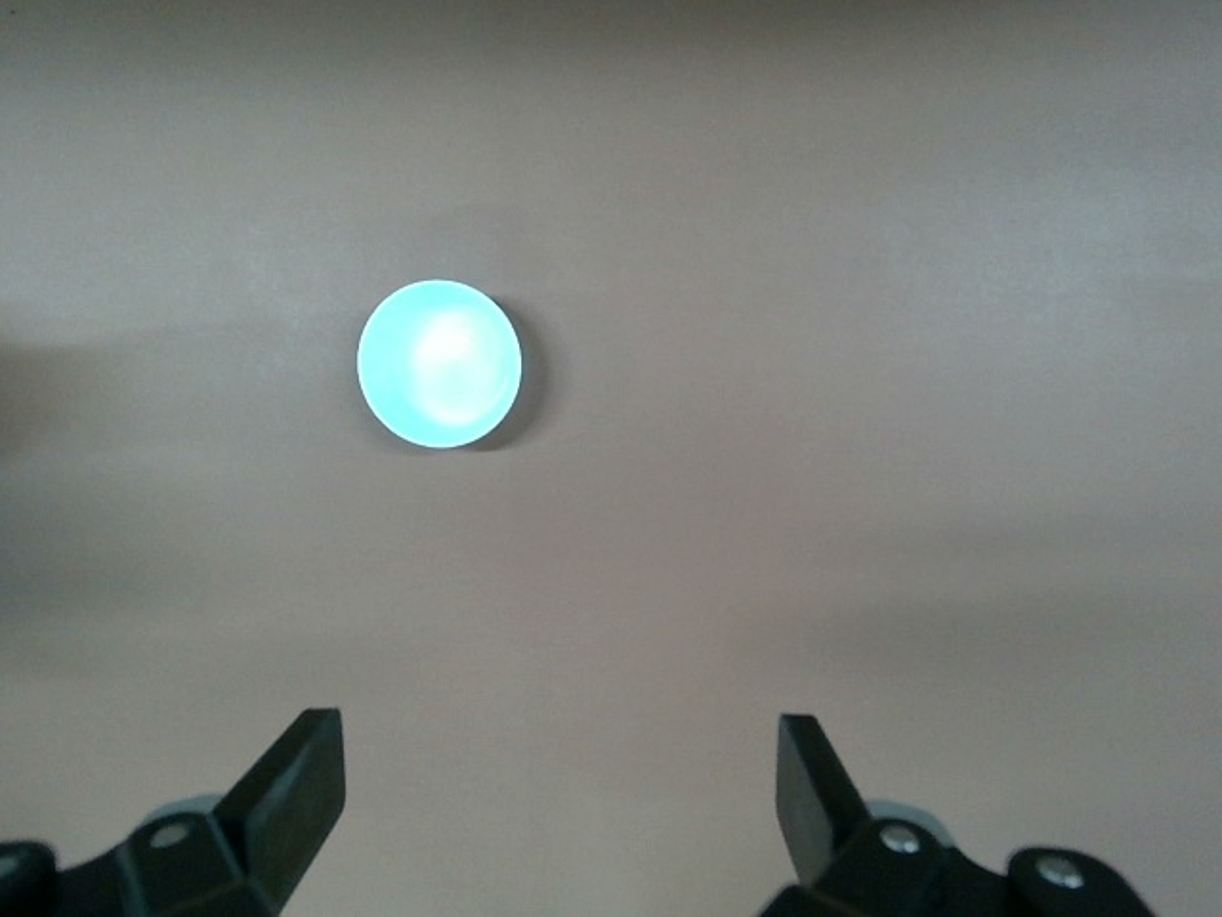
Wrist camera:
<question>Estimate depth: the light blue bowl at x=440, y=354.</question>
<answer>approx. 56.2 centimeters</answer>
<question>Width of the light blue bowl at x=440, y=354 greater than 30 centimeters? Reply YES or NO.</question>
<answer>NO</answer>
